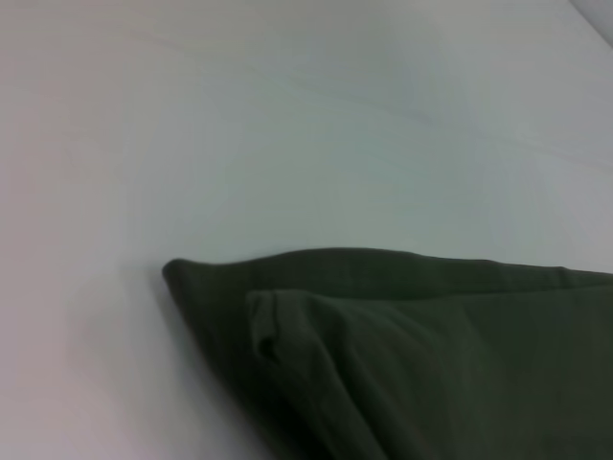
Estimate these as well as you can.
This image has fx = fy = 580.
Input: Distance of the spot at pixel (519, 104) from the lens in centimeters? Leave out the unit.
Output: 54.6
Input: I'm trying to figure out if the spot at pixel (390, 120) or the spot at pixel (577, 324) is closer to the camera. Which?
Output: spot at pixel (577, 324)
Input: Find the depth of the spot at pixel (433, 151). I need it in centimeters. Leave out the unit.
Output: 39.8
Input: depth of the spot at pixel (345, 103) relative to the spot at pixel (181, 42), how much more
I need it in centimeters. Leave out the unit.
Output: 5.0
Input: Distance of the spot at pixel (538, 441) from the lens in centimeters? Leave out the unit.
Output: 26.9
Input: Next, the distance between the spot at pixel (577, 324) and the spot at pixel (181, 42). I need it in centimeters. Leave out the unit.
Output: 27.6
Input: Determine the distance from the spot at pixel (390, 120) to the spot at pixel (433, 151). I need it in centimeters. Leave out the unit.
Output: 3.6
